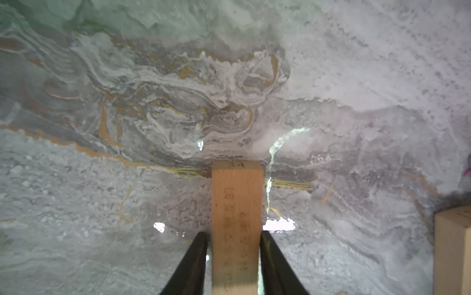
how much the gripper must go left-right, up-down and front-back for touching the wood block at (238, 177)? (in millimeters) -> Right 2 millimeters, then up 40 millimeters, then forward 0 millimeters
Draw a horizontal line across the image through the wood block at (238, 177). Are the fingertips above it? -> No
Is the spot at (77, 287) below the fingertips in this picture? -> Yes
